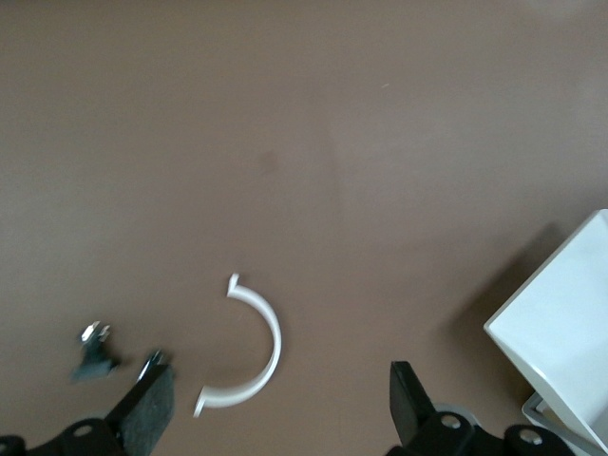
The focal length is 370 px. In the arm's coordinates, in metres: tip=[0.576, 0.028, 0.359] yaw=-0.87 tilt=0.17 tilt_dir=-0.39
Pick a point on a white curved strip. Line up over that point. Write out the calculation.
White curved strip: at (216, 398)
Going straight down, the gripper lands at: (261, 273)
Offset right in the image: about -0.067 m
Offset up in the image: about -0.170 m
Image right, in the arm's axes = (cos(yaw), sin(yaw)) = (cos(-0.87), sin(-0.87)) = (0.645, -0.764)
Image up, in the arm's axes = (-sin(yaw), cos(yaw)) = (0.764, 0.645)
Move = offset right * image right + offset up * image up = -0.067 * (0.645, -0.764) + (-0.170) * (0.764, 0.645) = (-0.173, -0.058) m
New position = tip + move = (0.576, 0.028) + (-0.173, -0.058) = (0.403, -0.030) m
Length of the move = sqrt((-0.173)^2 + (-0.058)^2) = 0.182 m
Lined up before moving (within 0.02 m)? 0.182 >= 0.02, so no
